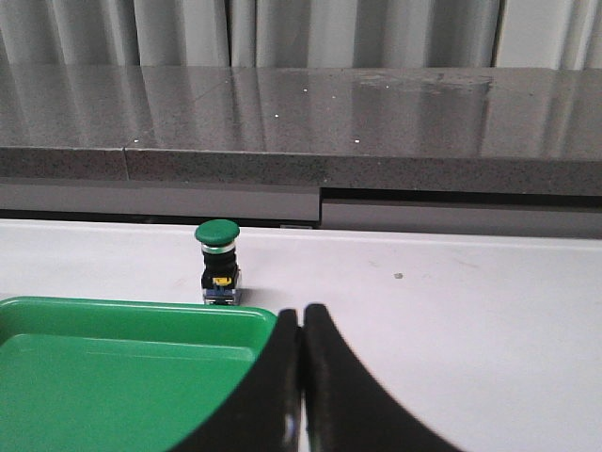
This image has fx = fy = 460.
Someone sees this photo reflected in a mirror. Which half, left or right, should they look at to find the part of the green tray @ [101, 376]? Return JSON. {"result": "right"}
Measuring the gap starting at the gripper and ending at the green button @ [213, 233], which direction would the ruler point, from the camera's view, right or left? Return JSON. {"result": "left"}
